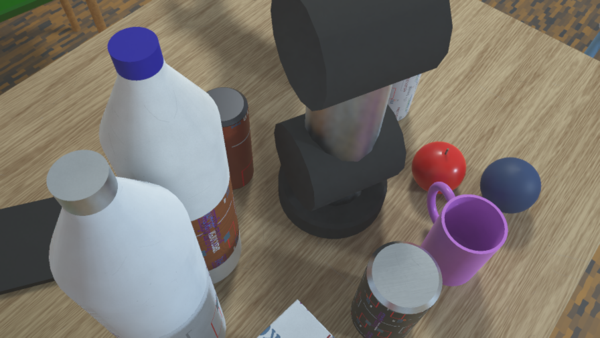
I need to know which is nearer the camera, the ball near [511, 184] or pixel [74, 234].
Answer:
Pixel [74, 234] is closer to the camera.
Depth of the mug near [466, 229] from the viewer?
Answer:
About 0.547m.
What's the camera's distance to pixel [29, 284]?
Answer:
Pixel [29, 284] sits about 0.518m away.
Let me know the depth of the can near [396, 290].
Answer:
It's about 0.410m away.
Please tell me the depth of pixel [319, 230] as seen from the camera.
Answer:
0.547m or so.
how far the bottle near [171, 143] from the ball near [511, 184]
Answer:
That's roughly 0.391m.
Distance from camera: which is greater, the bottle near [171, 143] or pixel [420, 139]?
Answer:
Pixel [420, 139] lies farther out.
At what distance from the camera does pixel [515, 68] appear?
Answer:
Around 0.725m.
